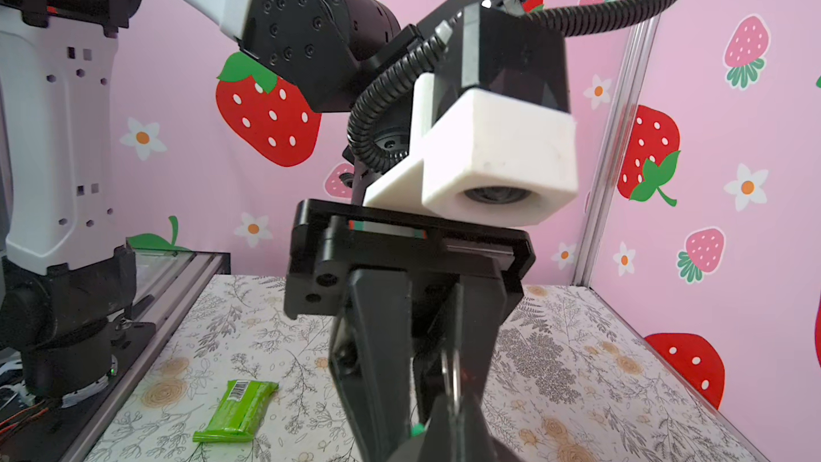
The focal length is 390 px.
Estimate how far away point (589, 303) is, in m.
0.765
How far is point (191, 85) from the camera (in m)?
0.621
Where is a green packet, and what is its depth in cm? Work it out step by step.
Location: (242, 409)
Opposite edges: (220, 402), (258, 428)
Size in the image = sqrt((258 - 220)^2 + (428 - 402)^2) = 46 px
True size ≈ 5.0 cm
Distance from the camera = focal length * true size / size in the image = 390 * 5.0 / 46 = 42.4 cm
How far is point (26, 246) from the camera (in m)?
0.314
